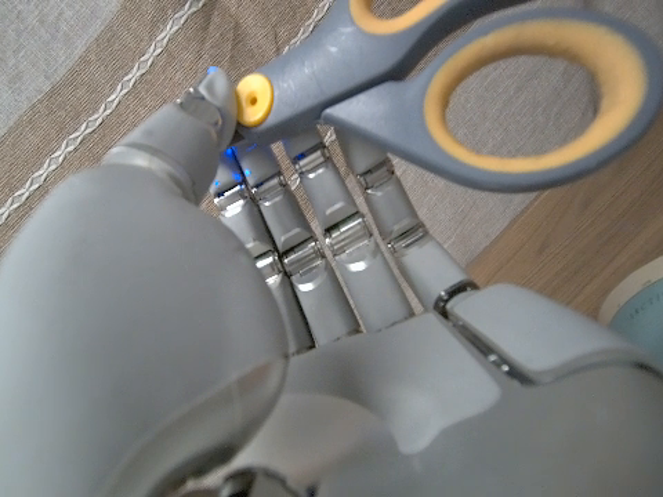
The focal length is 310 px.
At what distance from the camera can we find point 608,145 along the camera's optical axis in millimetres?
80

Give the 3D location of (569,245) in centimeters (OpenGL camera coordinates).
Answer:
(29.3, 0.3, -41.4)

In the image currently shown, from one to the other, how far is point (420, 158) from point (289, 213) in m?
0.058

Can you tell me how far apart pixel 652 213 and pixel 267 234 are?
1.468 ft

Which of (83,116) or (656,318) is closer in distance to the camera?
(656,318)

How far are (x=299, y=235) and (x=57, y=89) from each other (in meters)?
0.397

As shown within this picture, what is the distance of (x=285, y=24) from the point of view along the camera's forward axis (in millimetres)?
396

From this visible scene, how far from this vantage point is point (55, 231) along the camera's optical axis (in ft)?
0.148

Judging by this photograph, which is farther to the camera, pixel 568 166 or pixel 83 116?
pixel 83 116

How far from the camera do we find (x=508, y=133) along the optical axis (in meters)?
0.500

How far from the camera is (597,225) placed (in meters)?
0.409

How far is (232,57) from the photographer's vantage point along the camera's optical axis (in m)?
0.374

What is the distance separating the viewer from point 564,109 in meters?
0.518

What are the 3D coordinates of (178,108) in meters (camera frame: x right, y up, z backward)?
(-0.045, 0.038, -0.088)

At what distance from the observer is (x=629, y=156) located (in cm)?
45.7

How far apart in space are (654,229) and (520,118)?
0.735 feet

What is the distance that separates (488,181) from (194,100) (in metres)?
0.090

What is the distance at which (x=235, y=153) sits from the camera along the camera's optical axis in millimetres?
126

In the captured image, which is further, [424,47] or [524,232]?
[524,232]

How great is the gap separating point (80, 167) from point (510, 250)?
0.582m

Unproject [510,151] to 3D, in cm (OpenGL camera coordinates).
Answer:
(27.1, 13.7, -50.5)

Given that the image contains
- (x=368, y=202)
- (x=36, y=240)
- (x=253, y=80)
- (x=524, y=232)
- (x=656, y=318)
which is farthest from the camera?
(x=524, y=232)

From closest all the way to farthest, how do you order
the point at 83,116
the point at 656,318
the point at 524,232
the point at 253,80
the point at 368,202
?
the point at 253,80
the point at 368,202
the point at 656,318
the point at 83,116
the point at 524,232
